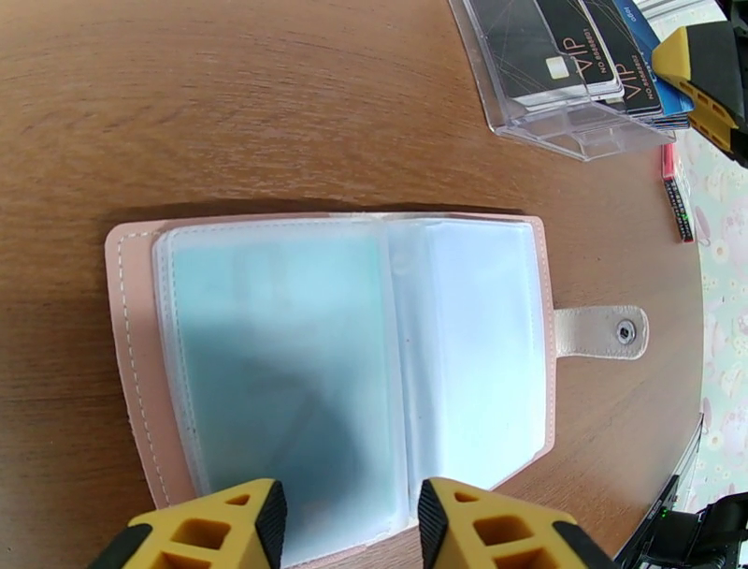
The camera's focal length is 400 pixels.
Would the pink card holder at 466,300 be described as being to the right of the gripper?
Yep.

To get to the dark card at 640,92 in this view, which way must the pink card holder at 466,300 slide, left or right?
Right.

